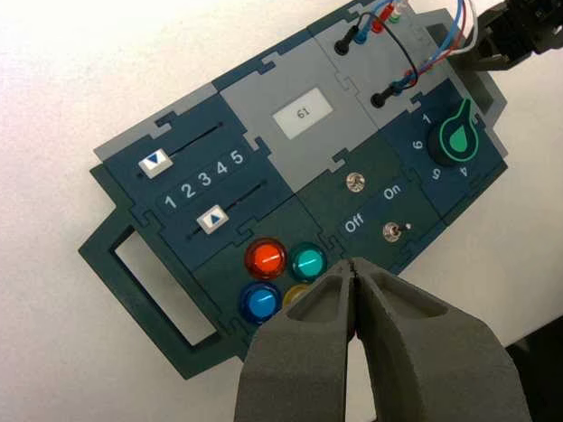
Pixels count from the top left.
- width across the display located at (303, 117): 2.5 centimetres
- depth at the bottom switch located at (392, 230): 34.1 centimetres
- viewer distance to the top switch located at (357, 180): 33.7 centimetres
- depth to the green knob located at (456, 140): 35.1 centimetres
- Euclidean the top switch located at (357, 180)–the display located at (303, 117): 7.0 centimetres
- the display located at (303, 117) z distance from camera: 32.8 centimetres
